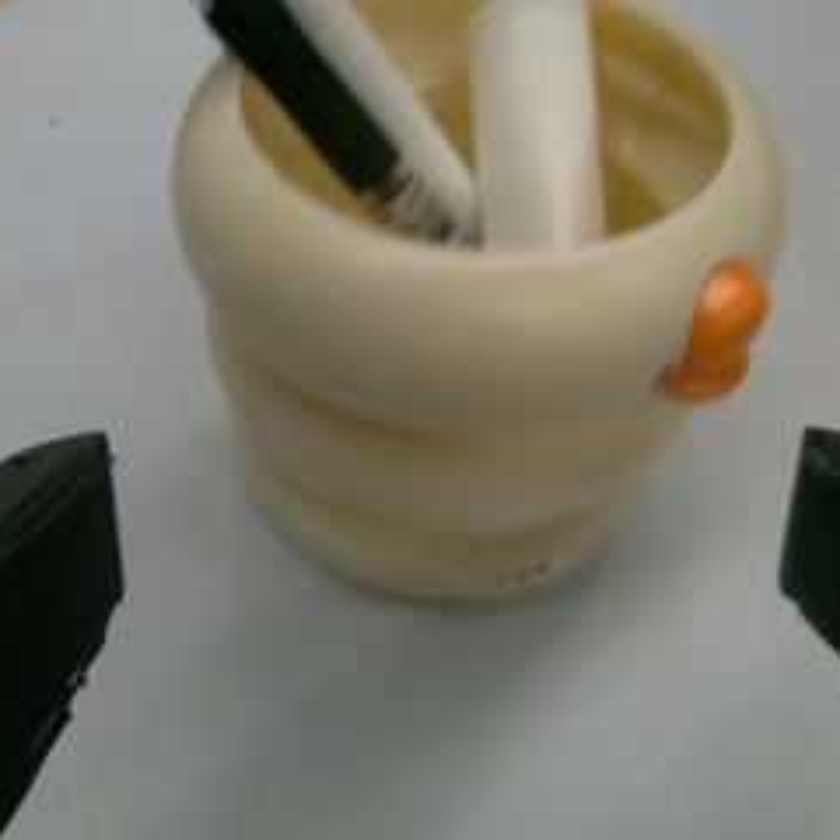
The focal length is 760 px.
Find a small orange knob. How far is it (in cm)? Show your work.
Location: (719, 327)
Edges: (691, 401), (751, 271)
Span in the image = sqrt((751 - 691)^2 + (401 - 271)^2) = 143 px
Actual span ≈ 2.0 cm
Distance from the camera = focal length * actual span / span in the image = 760 * 2.0 / 143 = 10.6 cm
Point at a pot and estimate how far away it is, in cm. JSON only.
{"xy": [470, 351], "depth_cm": 10.3}
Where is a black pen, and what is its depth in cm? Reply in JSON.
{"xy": [306, 89], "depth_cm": 12.3}
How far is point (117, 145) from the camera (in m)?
0.27
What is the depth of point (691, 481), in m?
0.20
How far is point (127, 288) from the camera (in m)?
0.23
